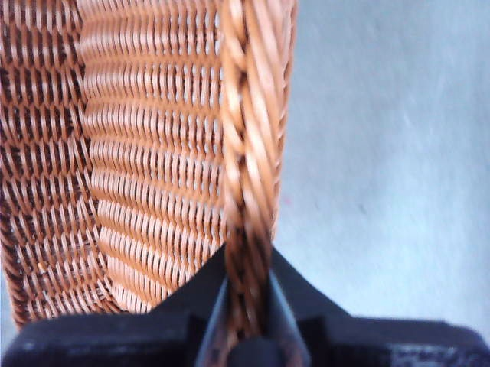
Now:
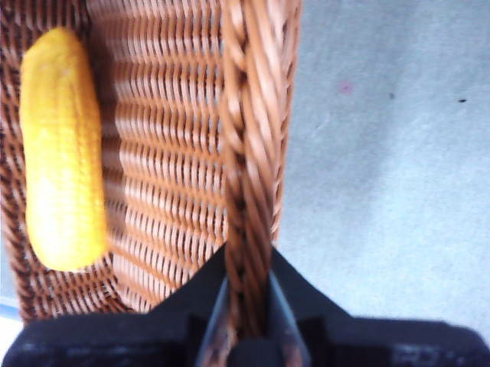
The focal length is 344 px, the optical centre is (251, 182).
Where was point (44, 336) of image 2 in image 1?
on the gripper
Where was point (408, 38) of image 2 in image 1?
[319, 167]
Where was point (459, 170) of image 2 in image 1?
[363, 252]
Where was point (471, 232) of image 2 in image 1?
[378, 299]
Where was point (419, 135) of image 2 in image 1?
[334, 229]
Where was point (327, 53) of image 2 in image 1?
hidden
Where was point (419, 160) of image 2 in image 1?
[336, 246]
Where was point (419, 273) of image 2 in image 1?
hidden
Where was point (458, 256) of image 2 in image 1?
hidden
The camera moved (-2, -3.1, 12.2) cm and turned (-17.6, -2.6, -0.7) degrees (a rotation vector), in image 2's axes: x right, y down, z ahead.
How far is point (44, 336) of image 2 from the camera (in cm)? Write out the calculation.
In image 1: it moves with the camera, so can't triangulate
Depth by eye ≈ 5.3 cm
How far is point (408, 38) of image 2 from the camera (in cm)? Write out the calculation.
In image 1: (319, 167)
Lens distortion: small
Corrected for the turn = (319, 167) rotated by (17.6, 2.6, 0.7) degrees = (341, 56)
Disparity in x = 341 - 408 = -67 px
Pixels from centre = 341 - 251 = 90 px
Depth = (focal length · move right - pixels from centre · move ahead) / disparity = (344 · (-2) - 90 · 12.2) / (-67) = (-688 - 1098) / (-67) = -1786 / (-67) = 26.7 cm
